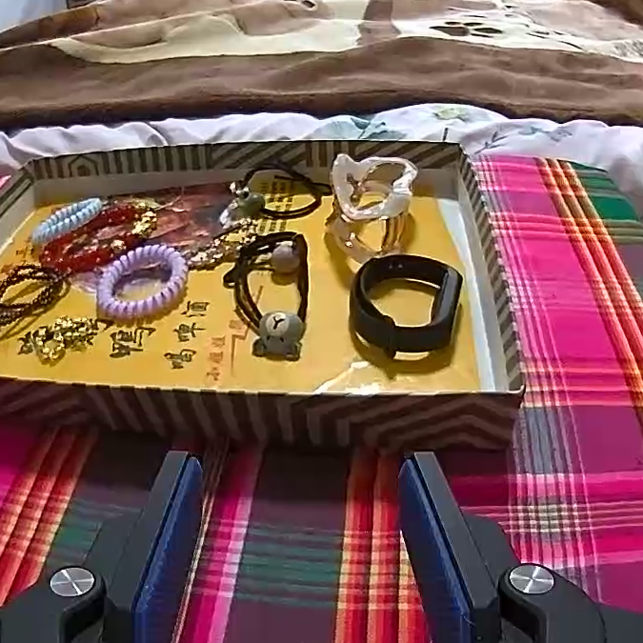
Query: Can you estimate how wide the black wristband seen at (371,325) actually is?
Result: 50 millimetres
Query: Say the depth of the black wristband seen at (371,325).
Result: 266 millimetres
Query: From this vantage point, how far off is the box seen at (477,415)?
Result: 210 millimetres
